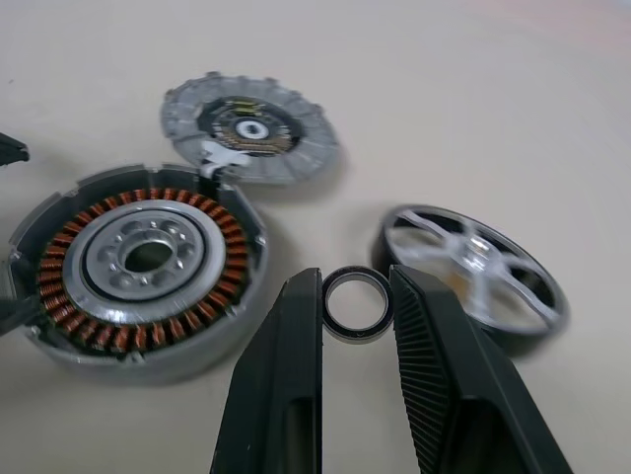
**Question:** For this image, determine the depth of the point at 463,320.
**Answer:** 6.9 cm

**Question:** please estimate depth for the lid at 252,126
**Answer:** 20.7 cm

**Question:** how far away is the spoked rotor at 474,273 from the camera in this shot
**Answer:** 16.1 cm

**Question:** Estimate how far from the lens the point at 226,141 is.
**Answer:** 19.1 cm

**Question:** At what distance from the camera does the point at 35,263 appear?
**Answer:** 14.0 cm

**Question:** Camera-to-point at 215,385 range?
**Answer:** 14.3 cm

